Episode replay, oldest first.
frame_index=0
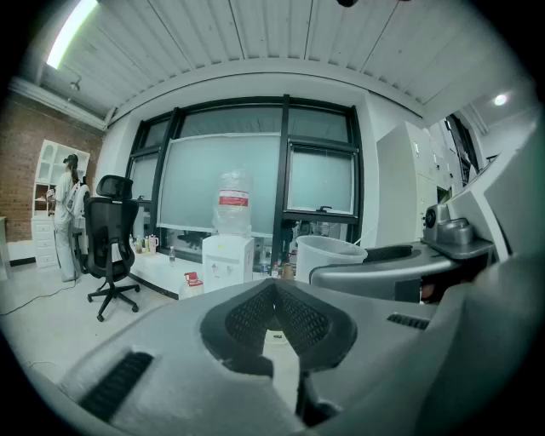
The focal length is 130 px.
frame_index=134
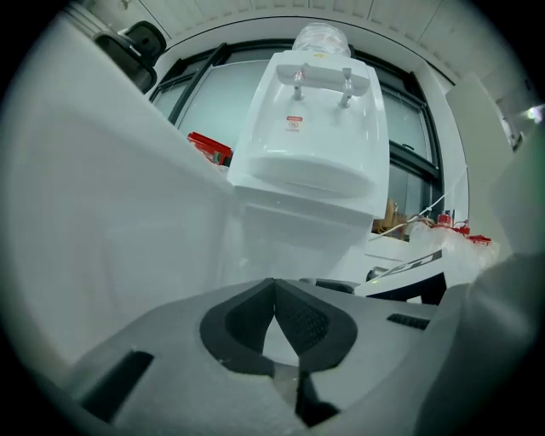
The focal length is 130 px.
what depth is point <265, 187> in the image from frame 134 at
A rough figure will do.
0.2 metres
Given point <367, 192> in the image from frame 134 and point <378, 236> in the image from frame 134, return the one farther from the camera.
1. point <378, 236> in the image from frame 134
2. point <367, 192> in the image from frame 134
1
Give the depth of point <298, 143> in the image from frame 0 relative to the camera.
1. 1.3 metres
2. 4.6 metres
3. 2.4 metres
1
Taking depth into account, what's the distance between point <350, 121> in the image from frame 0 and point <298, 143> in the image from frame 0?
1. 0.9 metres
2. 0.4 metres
1
